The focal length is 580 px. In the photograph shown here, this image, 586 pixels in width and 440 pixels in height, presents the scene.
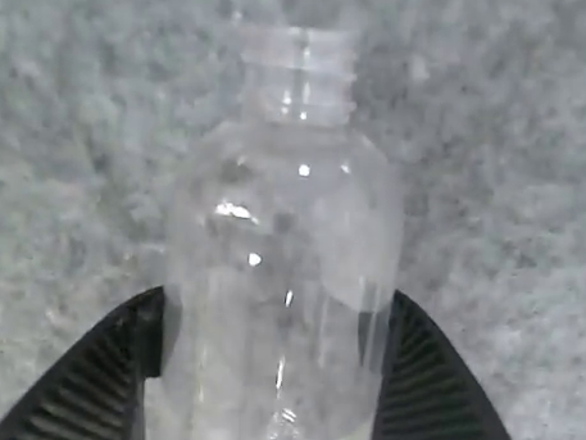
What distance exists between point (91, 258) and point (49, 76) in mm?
40

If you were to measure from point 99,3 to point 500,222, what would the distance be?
98mm

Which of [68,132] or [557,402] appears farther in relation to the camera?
[557,402]

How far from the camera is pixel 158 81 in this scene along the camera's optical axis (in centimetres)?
11.8

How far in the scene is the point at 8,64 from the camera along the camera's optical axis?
113 millimetres

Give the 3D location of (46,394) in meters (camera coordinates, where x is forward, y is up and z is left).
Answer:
(0.095, -0.029, 0.041)

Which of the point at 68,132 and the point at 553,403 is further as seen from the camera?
the point at 553,403

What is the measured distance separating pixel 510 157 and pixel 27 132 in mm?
104

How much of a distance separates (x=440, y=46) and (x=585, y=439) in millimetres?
110

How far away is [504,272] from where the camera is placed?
0.139m

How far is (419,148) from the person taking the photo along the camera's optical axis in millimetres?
127

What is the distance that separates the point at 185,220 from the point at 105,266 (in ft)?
0.070

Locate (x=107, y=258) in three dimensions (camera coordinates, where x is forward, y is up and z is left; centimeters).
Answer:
(12.9, -0.9, 4.2)

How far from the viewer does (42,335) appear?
5.24 inches

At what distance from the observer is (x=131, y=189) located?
0.125m

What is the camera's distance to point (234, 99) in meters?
0.122

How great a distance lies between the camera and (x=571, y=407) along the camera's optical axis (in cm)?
15.2

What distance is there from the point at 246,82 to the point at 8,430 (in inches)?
3.05

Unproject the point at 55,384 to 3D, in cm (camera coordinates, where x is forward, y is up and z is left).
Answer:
(9.7, -2.8, 4.0)

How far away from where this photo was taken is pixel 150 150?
12.3 centimetres
